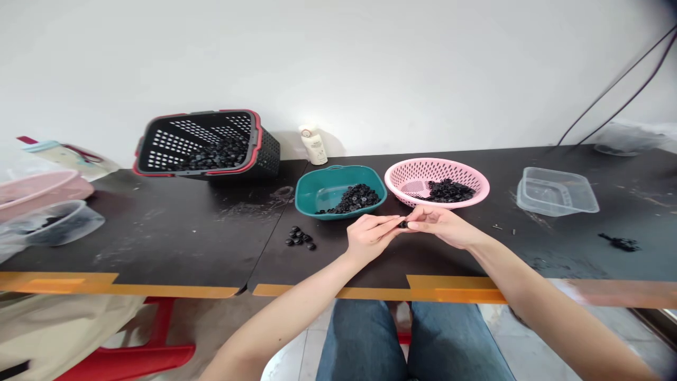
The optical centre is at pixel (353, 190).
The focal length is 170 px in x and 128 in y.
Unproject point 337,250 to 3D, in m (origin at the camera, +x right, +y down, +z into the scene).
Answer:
(-0.036, 0.179, 0.379)

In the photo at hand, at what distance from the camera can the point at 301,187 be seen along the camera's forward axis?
443 millimetres

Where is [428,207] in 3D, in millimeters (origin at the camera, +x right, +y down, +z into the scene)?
(129, 39, 287)

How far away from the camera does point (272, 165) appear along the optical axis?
56.6 centimetres

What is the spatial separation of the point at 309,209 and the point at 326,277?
208 mm

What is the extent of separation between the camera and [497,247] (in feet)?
0.820

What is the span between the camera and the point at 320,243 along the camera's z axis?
390mm

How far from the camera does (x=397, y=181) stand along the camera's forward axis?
516mm

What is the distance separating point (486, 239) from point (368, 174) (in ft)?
1.022

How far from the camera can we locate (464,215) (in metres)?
0.415

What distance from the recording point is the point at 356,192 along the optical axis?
1.579ft

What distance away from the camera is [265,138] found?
522 mm

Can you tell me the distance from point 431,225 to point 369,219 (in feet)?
0.321

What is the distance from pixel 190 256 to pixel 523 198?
31.85 inches

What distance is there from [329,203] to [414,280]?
0.301 m

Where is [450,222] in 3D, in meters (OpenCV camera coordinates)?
(0.156, 0.067, 0.268)

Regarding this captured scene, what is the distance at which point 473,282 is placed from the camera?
29.5cm
